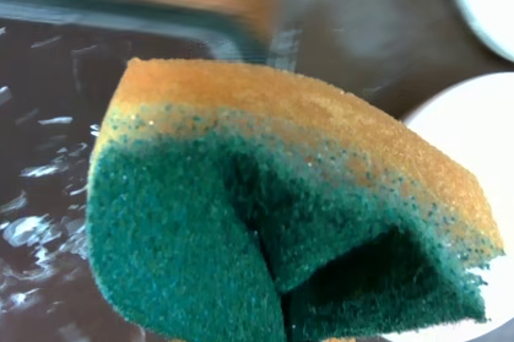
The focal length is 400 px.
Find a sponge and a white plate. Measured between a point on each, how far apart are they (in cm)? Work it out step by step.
Sponge: at (293, 228), depth ≈ 6.2 cm
White plate: at (508, 121), depth ≈ 24.7 cm
Gap across the image ≈ 15.4 cm
Depth gap = 24.7 - 6.2 = 18.5 cm
Distance = sqrt(gap across the image^2 + depth gap^2) = sqrt(15.4^2 + 18.5^2) = 24.1 cm
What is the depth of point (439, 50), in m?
0.23
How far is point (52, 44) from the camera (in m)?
0.17
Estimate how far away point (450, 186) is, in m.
0.07
